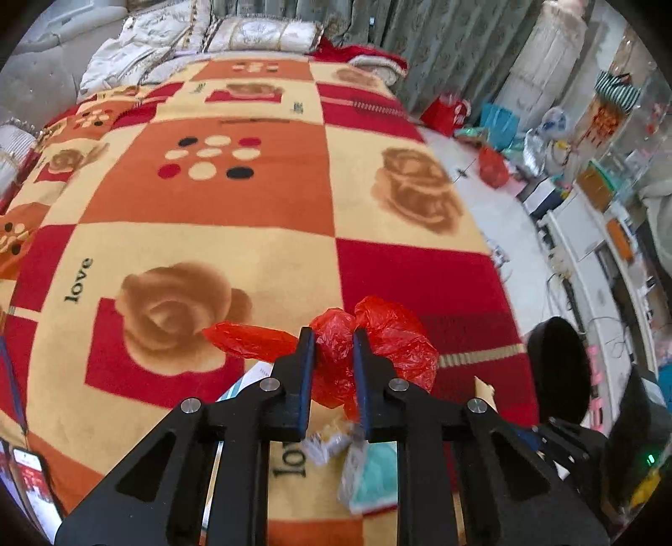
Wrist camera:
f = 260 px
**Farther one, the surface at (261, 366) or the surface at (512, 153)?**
The surface at (512, 153)

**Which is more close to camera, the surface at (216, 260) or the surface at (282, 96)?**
The surface at (216, 260)

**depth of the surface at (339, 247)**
About 26.0 centimeters

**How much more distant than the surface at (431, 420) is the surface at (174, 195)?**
About 19.1 centimeters

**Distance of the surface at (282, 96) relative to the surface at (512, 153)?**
About 184.4 centimeters

